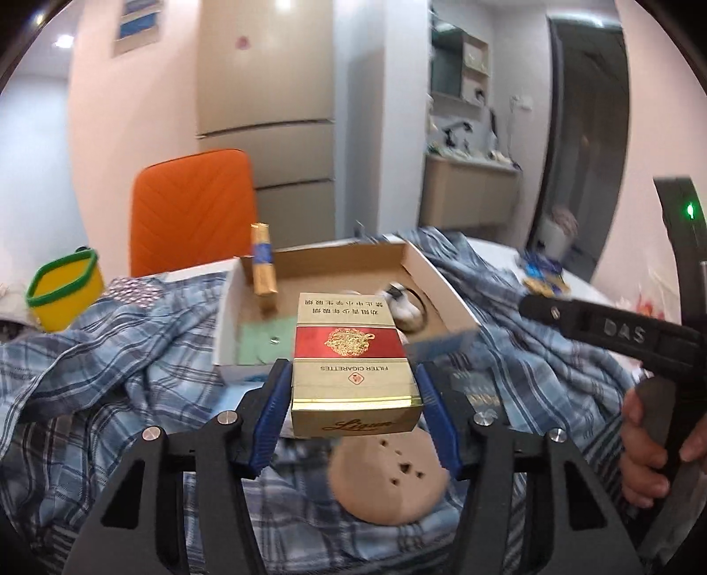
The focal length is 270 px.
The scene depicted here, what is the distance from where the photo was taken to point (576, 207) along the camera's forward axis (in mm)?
2153

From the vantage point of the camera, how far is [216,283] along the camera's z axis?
0.347 metres

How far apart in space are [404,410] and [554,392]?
20.3 cm

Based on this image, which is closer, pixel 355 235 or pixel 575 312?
pixel 575 312

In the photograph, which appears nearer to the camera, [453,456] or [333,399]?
[453,456]

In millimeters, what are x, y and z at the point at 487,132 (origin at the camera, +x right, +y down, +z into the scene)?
(1048, -1261, 1645)

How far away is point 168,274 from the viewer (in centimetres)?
38.0

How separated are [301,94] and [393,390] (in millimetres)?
1033

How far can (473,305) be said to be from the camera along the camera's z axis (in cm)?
31.4

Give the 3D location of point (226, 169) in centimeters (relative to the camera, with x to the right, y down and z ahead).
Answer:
(-27.8, -27.7, 50.5)

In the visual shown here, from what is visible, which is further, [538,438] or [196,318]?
[196,318]

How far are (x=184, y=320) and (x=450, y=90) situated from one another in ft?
6.354

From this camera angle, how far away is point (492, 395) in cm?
19.1

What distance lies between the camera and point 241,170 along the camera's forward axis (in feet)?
1.674

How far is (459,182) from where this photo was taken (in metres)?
1.303

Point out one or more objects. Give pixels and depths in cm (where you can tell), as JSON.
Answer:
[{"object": "blue plaid shirt", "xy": [102, 354]}, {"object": "open cardboard box", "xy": [435, 283], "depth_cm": 31.1}, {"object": "yellow basket", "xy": [66, 292]}, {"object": "green pouch", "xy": [263, 343], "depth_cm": 25.5}, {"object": "gold pack", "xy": [263, 266], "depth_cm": 26.7}, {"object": "orange chair", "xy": [192, 212], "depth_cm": 52.8}]

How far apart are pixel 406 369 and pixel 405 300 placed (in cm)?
18.0

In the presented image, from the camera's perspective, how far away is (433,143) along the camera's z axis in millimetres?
1231
